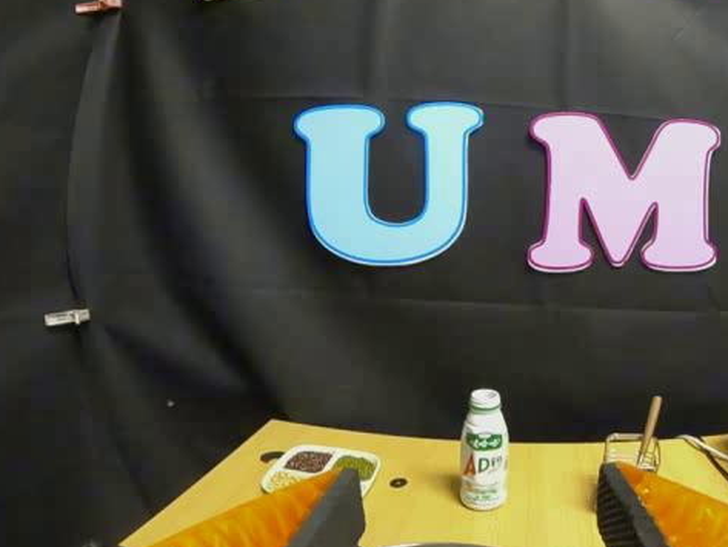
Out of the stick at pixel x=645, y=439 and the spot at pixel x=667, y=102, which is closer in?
The stick at pixel x=645, y=439
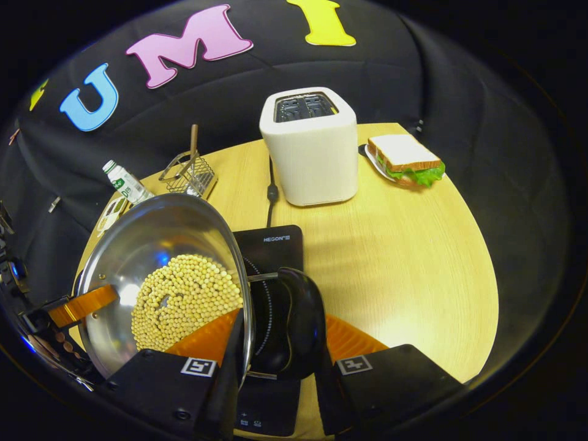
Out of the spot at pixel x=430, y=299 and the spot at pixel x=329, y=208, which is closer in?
The spot at pixel x=430, y=299
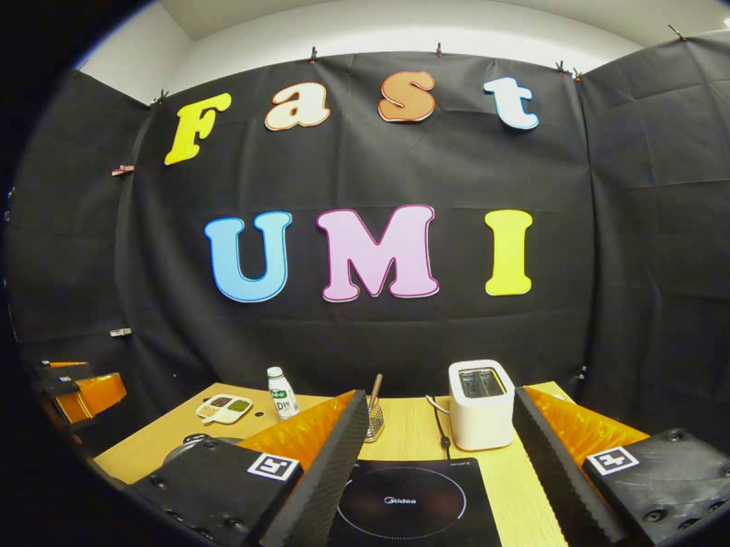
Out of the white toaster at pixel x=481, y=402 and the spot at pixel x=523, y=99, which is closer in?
The white toaster at pixel x=481, y=402
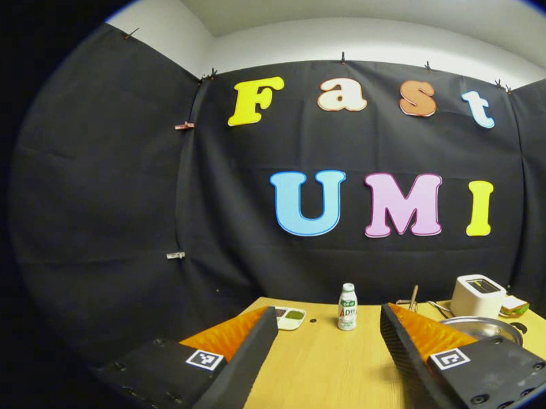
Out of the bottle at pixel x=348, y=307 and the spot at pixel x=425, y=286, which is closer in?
The bottle at pixel x=348, y=307
